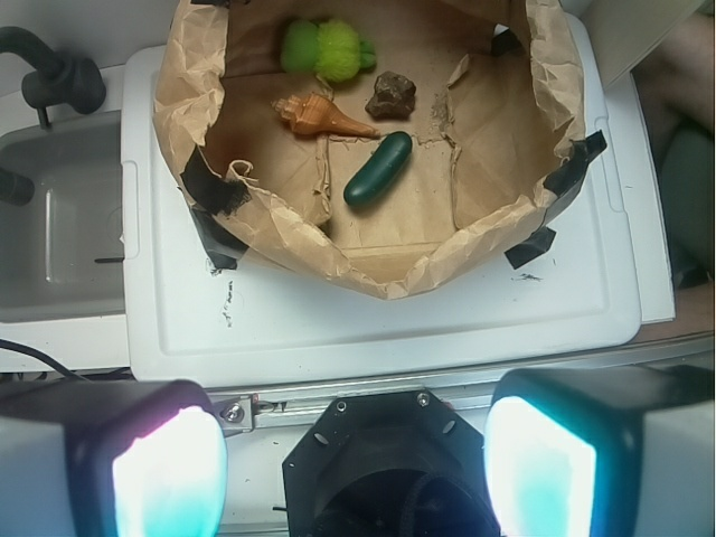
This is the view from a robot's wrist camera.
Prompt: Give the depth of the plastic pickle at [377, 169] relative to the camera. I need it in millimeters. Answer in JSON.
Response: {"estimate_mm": 279}

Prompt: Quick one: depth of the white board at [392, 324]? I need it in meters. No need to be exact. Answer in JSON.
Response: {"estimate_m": 0.29}

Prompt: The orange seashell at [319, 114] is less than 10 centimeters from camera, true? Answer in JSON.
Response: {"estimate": false}

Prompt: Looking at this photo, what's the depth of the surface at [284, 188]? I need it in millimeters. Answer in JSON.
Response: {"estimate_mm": 293}

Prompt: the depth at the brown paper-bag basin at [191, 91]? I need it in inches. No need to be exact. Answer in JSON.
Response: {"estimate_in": 8}

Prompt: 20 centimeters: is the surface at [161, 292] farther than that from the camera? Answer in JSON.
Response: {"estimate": true}

